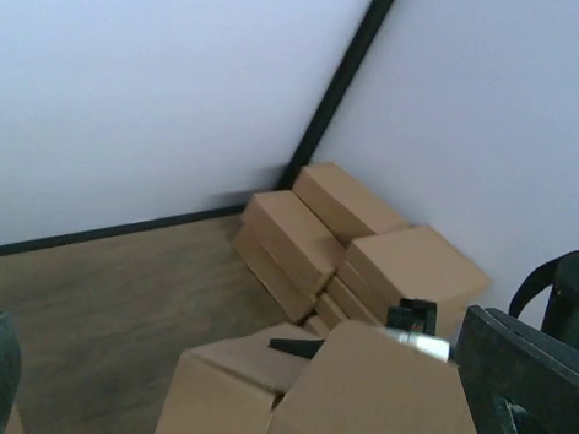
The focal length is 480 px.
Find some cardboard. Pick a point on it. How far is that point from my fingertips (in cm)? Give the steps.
Where the fingertips would meet: at (238, 338), depth ≈ 9.5 cm
Cardboard: at (295, 303), depth ≈ 75.1 cm
Forward = object depth - fingertip depth = 75.1 - 9.5 = 65.6 cm
Right of the fingertips ≈ 9.2 cm
Down from the fingertips ≈ 18.4 cm
Total distance = √(forward² + right² + down²) = √(65.6² + 9.2² + 18.4²) = 68.7 cm
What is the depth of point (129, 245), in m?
0.763
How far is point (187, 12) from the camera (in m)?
0.641
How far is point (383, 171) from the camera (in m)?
0.887
